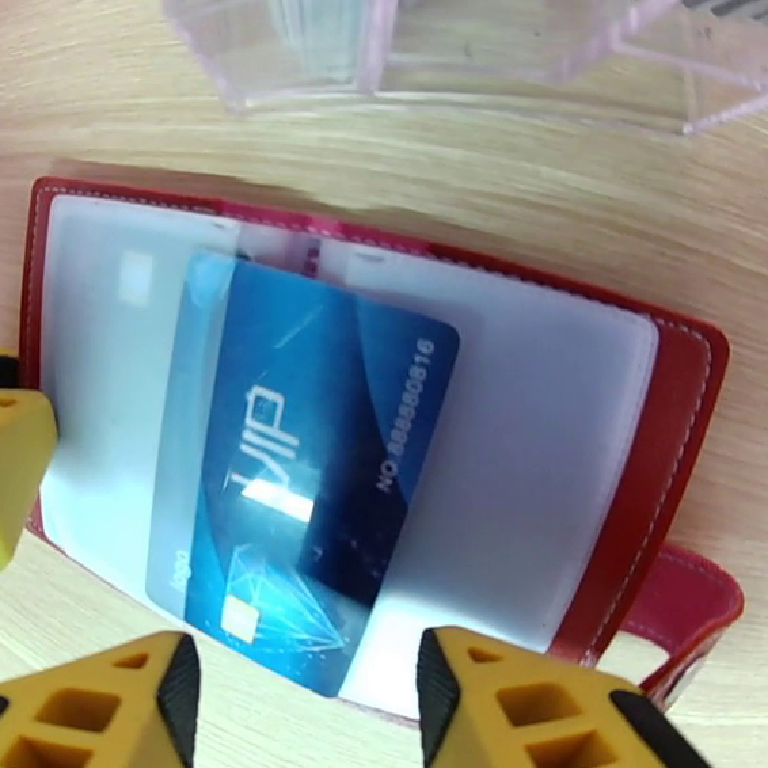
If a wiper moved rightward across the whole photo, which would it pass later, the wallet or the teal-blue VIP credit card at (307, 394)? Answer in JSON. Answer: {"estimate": "the wallet"}
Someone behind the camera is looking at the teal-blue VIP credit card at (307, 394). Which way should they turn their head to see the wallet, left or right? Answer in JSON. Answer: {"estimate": "right"}
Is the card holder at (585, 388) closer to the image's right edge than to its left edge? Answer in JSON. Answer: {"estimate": "yes"}
